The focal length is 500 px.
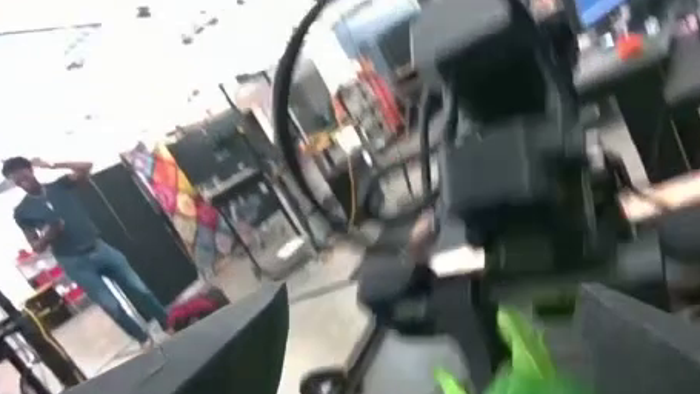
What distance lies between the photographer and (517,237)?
0.228m

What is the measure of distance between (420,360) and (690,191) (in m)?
0.428

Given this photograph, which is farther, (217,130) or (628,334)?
(217,130)

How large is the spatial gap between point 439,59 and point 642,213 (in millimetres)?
525

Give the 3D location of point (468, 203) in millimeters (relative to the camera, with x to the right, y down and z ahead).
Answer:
(50, 3, 207)

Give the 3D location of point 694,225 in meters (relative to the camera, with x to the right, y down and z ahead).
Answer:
(0.136, 0.011, 0.184)

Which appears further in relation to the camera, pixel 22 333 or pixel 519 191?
pixel 22 333

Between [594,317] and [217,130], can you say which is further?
[217,130]

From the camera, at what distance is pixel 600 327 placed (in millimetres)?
92

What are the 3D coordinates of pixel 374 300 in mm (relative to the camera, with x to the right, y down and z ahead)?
(13, 55, 262)

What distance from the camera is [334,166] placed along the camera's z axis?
14.323 feet

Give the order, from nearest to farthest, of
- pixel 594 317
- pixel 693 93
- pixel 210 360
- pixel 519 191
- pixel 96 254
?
pixel 210 360, pixel 594 317, pixel 519 191, pixel 693 93, pixel 96 254

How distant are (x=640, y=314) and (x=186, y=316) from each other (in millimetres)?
4011

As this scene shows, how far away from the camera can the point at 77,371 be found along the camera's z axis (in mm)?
3123

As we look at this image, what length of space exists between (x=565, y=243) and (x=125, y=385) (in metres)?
0.200

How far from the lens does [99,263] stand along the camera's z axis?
13.332ft

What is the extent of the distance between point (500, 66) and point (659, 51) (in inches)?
33.03

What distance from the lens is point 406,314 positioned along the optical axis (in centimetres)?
25.4

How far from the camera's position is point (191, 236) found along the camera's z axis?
4416 mm

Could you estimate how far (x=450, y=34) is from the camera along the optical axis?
9.18 inches

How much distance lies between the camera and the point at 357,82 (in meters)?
4.964

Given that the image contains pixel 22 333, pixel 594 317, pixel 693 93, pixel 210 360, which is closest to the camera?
pixel 210 360

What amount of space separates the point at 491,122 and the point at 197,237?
440.5cm
